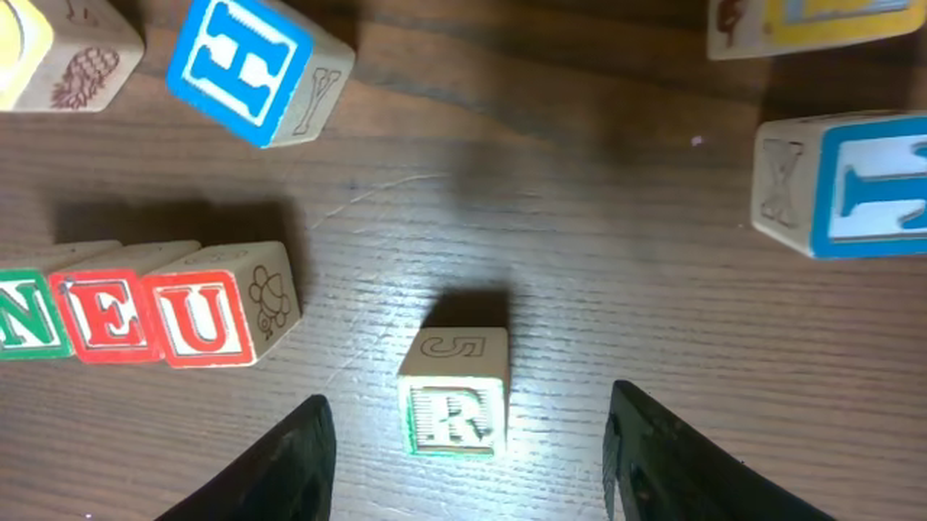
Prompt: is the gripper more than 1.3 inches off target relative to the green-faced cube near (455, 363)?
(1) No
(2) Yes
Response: 1

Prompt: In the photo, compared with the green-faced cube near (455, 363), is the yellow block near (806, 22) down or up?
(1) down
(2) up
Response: 2

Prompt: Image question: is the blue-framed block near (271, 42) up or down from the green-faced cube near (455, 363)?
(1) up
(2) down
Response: 1

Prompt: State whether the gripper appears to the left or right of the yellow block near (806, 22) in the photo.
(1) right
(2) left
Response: 2

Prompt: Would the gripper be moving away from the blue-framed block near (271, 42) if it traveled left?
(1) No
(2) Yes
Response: 1

